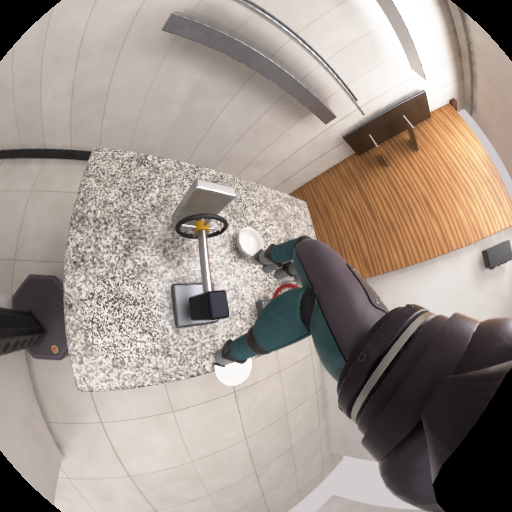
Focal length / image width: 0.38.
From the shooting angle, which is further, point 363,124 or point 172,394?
point 363,124

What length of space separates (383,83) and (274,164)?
143.0cm

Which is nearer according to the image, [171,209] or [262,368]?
[171,209]

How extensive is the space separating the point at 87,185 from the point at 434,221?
2.358 meters

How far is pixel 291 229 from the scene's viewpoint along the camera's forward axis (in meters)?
1.164

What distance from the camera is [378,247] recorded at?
5.492ft

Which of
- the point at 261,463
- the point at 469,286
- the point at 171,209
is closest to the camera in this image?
the point at 171,209

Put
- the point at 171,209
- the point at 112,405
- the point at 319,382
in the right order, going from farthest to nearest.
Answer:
the point at 319,382 → the point at 112,405 → the point at 171,209

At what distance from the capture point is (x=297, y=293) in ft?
0.325

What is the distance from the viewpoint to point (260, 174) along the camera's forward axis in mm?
2102

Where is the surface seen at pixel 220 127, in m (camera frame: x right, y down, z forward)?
(-0.296, -1.073, 1.353)

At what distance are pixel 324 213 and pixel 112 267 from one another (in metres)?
2.181

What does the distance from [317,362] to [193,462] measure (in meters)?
1.952

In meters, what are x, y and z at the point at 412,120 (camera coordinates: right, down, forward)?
(1.583, -1.370, 1.150)

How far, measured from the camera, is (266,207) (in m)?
1.074

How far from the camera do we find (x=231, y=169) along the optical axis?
1.932 meters

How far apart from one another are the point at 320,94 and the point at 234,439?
122.43 inches

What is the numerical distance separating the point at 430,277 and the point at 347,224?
1.085 metres

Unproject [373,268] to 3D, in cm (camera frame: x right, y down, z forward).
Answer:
(118.8, 12.6, 171.0)

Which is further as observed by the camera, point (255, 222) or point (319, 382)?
point (319, 382)

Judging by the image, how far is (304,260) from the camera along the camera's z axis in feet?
0.378

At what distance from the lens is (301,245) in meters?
0.129

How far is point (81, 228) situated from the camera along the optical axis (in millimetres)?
453
